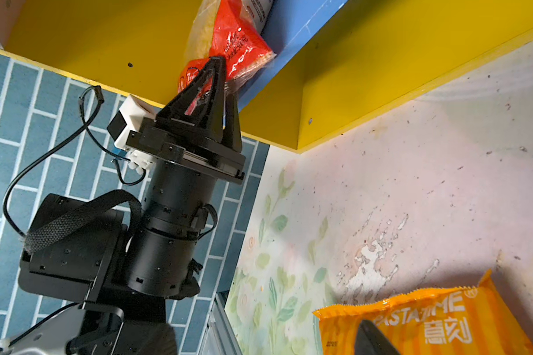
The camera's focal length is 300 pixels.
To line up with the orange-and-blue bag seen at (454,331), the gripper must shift right.
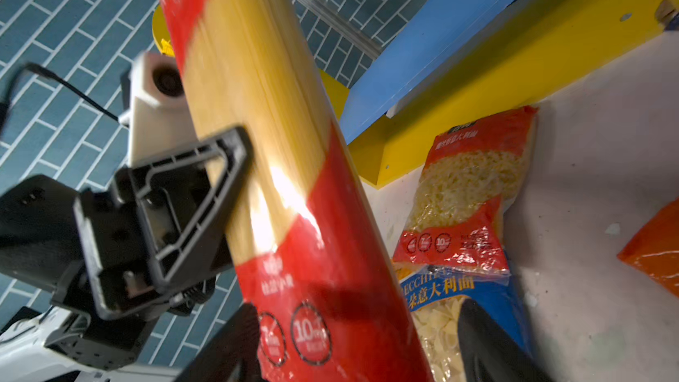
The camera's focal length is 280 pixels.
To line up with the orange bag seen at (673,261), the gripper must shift right.
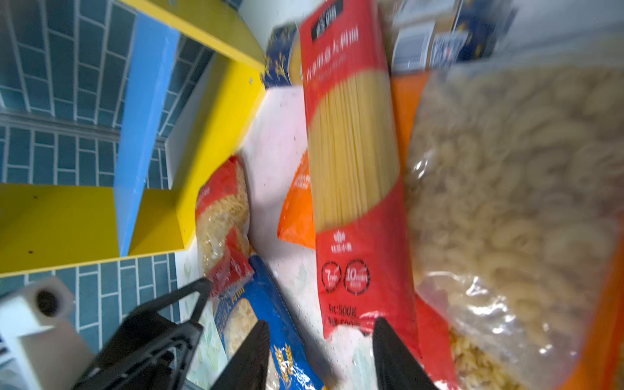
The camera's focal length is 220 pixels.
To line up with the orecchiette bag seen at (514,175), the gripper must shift right.
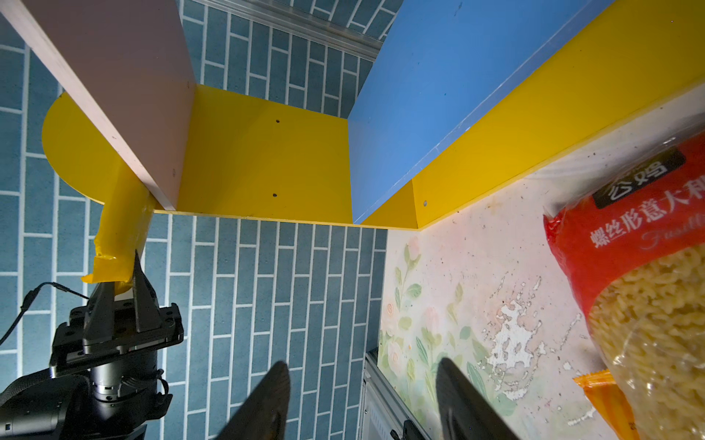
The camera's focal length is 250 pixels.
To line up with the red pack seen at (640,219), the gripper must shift right.
